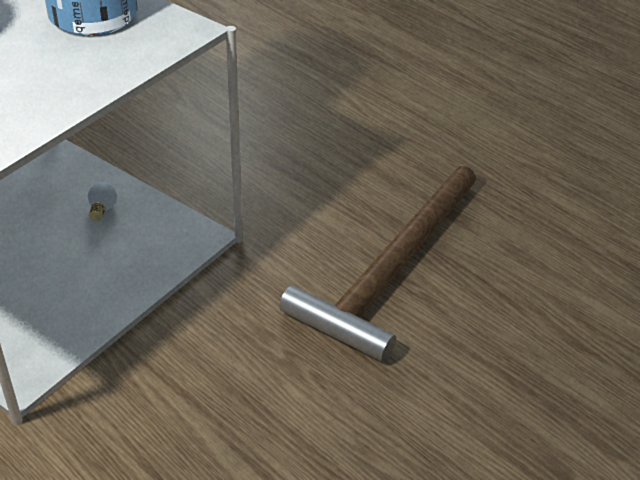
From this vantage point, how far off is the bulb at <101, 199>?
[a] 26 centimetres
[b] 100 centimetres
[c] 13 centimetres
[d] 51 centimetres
b
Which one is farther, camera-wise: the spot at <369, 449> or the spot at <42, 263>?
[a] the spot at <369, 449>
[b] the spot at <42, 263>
b
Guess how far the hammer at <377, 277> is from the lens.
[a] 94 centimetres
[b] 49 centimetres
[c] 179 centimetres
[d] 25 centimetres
a
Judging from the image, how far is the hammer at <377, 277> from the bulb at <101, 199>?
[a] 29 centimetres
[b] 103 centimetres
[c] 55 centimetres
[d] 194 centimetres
a
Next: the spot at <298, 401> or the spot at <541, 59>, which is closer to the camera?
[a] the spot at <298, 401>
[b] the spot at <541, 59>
a
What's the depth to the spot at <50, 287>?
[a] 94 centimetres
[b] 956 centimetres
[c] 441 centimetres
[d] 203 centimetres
a
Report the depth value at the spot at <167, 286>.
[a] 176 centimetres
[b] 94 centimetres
b
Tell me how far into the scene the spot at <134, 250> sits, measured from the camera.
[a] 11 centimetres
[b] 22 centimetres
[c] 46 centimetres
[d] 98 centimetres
d
